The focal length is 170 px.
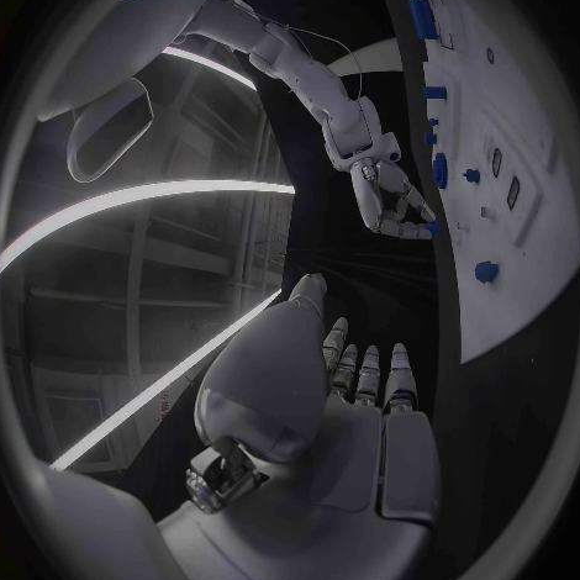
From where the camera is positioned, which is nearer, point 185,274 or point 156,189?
point 156,189

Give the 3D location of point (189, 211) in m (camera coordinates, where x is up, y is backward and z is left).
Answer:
(0.823, -1.918, 1.323)

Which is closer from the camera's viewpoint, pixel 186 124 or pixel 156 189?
pixel 156 189

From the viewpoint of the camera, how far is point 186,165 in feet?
5.540

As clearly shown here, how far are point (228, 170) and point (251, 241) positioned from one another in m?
0.953

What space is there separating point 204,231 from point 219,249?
1.077 feet

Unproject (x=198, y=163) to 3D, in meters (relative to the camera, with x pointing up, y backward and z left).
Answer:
(1.329, -1.809, 1.214)

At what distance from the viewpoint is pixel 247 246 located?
96.32 inches

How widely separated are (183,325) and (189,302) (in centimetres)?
28.1

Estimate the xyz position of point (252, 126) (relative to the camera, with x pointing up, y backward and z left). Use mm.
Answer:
(2196, -2309, 643)

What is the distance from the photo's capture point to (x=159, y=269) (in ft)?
5.458

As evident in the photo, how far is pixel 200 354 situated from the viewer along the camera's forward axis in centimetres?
139.1

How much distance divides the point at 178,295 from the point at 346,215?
6.741ft

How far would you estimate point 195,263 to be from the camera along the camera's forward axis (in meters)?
1.984

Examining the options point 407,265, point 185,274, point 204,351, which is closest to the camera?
point 407,265

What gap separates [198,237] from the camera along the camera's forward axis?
6.833ft

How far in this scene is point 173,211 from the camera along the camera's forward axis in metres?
1.729

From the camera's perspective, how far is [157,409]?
4.936 feet

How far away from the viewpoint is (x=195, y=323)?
2.186 meters

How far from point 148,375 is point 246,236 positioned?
203.0 cm

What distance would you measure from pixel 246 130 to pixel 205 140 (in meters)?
0.745

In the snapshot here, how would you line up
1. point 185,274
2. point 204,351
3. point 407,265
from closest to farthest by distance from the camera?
point 407,265 < point 204,351 < point 185,274

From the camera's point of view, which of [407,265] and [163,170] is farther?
[163,170]
